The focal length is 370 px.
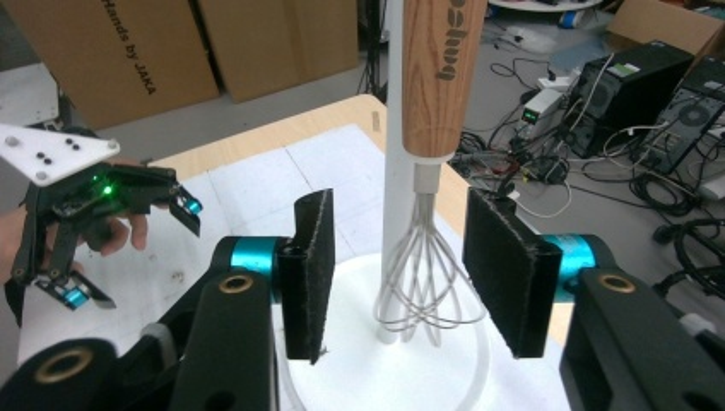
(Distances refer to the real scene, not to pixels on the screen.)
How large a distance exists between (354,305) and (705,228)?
1.384 metres

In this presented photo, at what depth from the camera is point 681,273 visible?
1.016 metres

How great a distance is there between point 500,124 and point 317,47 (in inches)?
39.70

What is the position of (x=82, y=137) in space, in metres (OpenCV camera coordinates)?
(-0.229, -0.055, 0.302)

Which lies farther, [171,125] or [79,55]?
[171,125]

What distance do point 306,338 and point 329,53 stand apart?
6.913ft

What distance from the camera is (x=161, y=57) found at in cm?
168.6

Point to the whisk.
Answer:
[424, 283]

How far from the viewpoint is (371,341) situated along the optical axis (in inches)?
15.02

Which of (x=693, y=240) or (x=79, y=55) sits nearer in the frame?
(x=693, y=240)

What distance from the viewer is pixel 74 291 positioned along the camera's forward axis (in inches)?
11.37

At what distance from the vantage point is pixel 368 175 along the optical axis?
1.854 ft

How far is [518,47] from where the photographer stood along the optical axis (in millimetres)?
2174

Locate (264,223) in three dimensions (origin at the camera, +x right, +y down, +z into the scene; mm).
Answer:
(-134, 25, 508)

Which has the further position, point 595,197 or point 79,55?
point 79,55

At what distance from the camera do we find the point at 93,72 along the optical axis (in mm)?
1595

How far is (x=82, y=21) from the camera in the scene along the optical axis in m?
1.461

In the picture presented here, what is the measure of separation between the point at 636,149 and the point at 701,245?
434 mm
